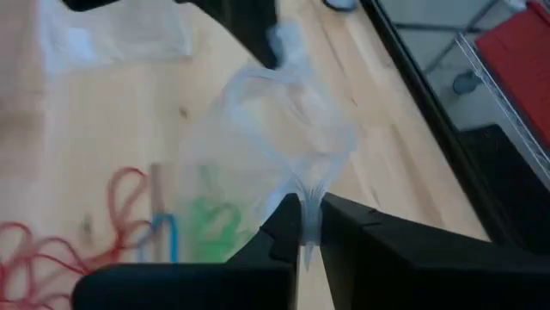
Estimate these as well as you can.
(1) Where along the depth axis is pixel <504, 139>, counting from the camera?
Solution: approx. 64.1 cm
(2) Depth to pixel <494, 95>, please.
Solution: approx. 107.5 cm
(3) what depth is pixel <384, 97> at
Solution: approx. 39.2 cm
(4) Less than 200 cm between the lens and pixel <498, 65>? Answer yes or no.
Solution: yes
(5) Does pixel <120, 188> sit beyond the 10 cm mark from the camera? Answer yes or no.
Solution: yes
